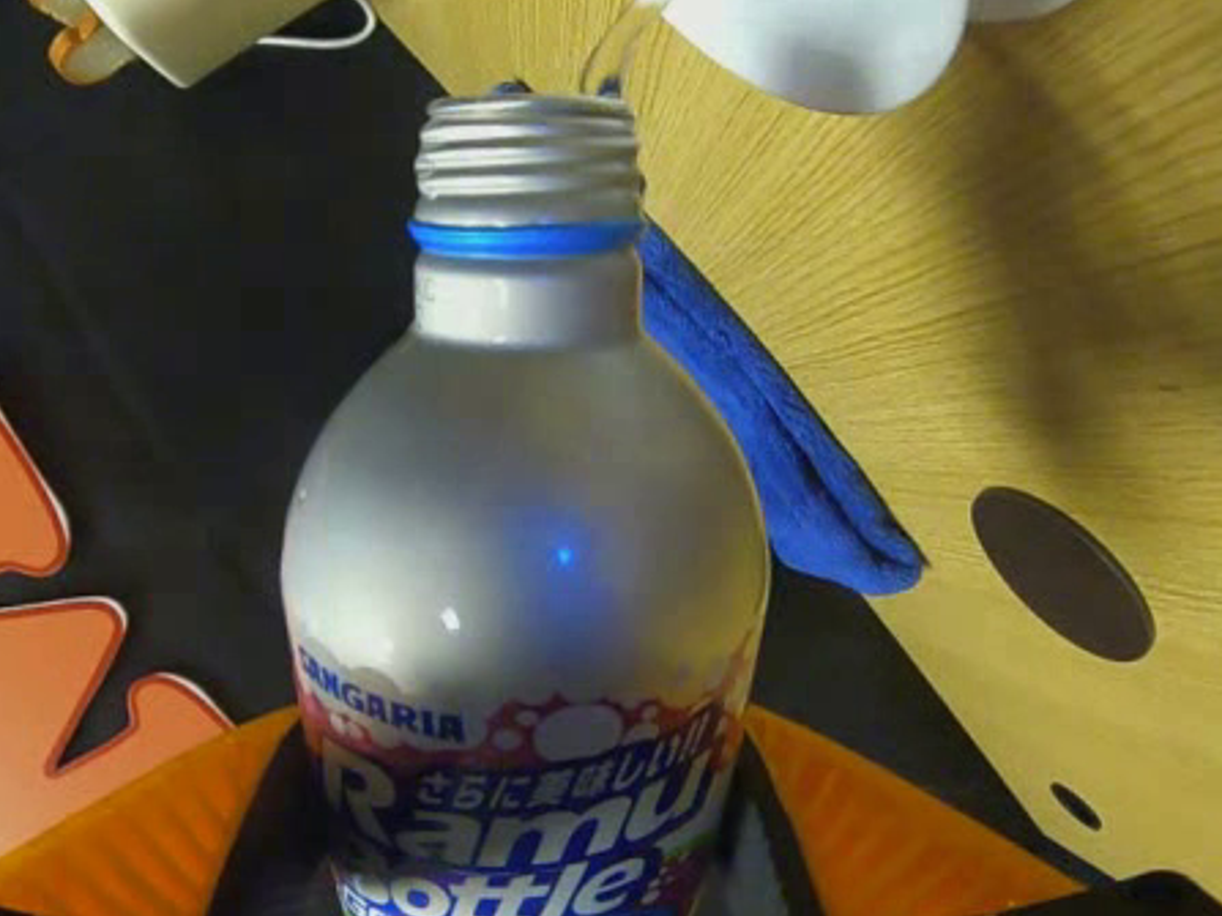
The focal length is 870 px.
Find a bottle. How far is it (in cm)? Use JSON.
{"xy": [520, 520], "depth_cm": 8.7}
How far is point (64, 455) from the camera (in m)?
0.508
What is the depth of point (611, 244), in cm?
9.3
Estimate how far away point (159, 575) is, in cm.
48.8
